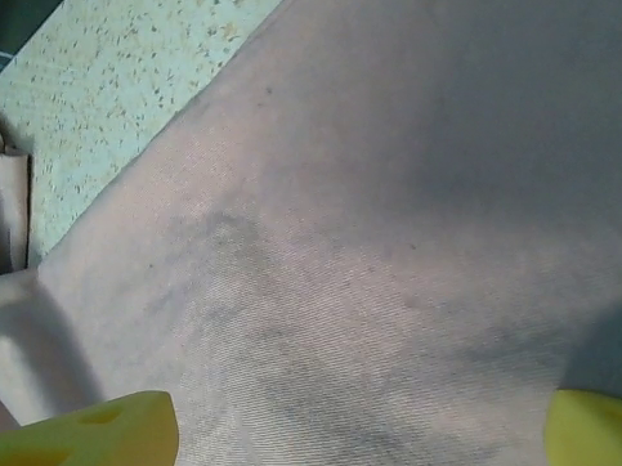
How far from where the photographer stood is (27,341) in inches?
11.77

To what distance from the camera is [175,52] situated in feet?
0.65

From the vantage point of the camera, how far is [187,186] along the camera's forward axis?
0.19 metres

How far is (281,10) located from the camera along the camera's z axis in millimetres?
156

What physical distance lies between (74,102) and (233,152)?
0.456ft

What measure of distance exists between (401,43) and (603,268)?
0.07 m

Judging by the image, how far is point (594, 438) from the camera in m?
0.07

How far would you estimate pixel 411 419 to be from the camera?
0.12m

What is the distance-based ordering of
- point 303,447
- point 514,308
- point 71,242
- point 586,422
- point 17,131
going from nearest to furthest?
point 586,422
point 514,308
point 303,447
point 71,242
point 17,131

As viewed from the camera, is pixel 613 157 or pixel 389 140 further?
pixel 389 140

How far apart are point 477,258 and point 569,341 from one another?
0.084ft

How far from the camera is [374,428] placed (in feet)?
0.42

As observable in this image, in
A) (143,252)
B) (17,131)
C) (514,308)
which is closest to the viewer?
(514,308)

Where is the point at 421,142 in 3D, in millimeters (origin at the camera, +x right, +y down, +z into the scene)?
(27, -22, 120)

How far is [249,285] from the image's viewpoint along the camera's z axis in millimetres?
165

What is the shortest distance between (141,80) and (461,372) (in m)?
0.18

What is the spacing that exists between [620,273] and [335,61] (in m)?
0.09

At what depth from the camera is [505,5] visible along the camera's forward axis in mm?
105

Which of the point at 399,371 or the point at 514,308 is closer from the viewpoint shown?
the point at 514,308

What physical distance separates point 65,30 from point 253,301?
20.4 cm

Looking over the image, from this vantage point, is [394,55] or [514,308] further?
[394,55]

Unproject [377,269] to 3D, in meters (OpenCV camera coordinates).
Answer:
(0.017, 0.009, 0.129)

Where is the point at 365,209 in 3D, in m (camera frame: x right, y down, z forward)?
(0.014, -0.006, 0.132)
